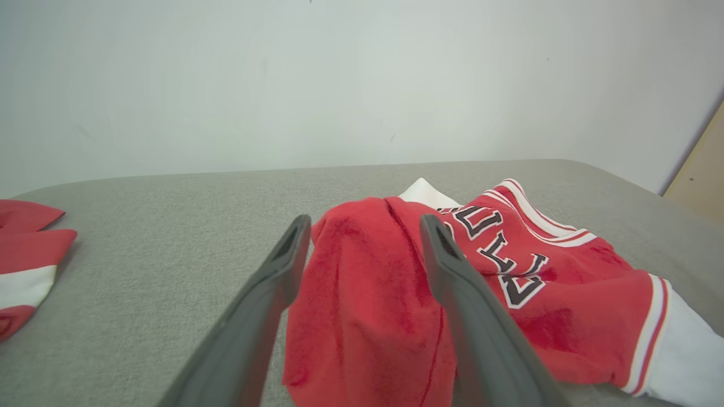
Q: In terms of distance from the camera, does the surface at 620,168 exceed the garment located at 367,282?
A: Yes.
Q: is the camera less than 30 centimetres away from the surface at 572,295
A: Yes.
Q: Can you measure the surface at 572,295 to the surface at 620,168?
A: 1033 millimetres.
